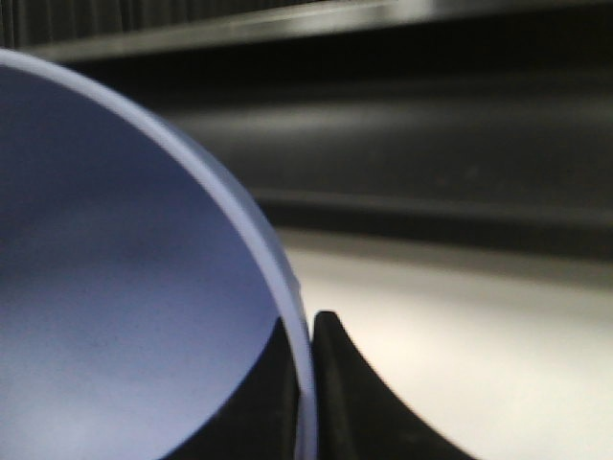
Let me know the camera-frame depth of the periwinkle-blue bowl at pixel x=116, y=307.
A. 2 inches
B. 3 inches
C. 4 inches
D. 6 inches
D
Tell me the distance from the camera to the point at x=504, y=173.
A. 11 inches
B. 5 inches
A
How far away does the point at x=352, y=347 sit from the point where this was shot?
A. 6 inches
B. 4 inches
B
